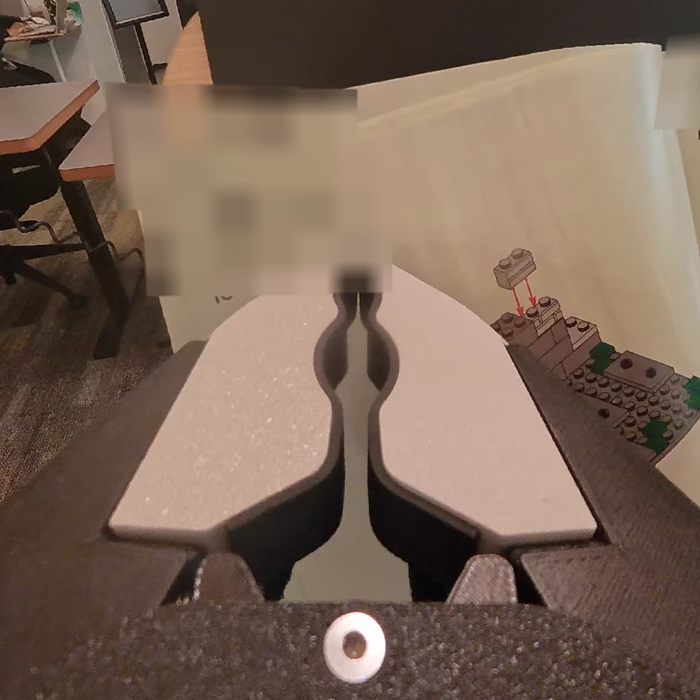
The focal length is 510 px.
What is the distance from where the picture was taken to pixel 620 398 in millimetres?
160

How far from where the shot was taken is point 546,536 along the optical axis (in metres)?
0.07

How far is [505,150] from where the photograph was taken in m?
0.15

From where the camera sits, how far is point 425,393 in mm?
85

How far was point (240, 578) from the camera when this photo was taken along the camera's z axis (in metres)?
0.06

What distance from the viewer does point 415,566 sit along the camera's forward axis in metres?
0.08

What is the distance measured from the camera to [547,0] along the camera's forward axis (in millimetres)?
156
